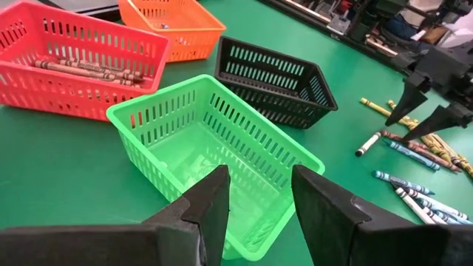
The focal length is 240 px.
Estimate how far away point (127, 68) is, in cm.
29.4
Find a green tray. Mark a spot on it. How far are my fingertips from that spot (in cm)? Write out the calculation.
Where the fingertips would meet: pixel (260, 176), depth ≈ 11.0 cm
Green tray: pixel (222, 148), depth ≈ 26.3 cm
Forward = object depth - fingertip depth = 26.3 - 11.0 = 15.3 cm
Right of the fingertips ≈ -2.7 cm
Down from the fingertips ≈ -0.4 cm
Total distance = √(forward² + right² + down²) = √(15.3² + (-2.7)² + (-0.4)²) = 15.5 cm
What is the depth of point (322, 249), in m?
0.08
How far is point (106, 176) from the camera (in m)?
0.20
